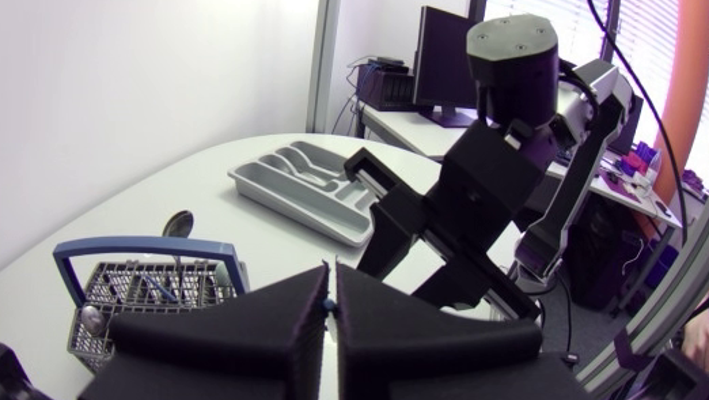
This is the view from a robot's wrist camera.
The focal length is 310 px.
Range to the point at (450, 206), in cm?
Roughly 16.9 centimeters.
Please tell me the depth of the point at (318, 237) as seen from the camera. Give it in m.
Roughly 0.619 meters from the viewpoint.
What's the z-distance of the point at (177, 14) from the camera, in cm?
61.7 centimeters from the camera.
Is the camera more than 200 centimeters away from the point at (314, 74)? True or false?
false
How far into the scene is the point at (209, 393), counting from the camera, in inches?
1.3 inches, roughly.
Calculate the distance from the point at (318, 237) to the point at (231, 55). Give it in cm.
That's roughly 69.4 centimeters.
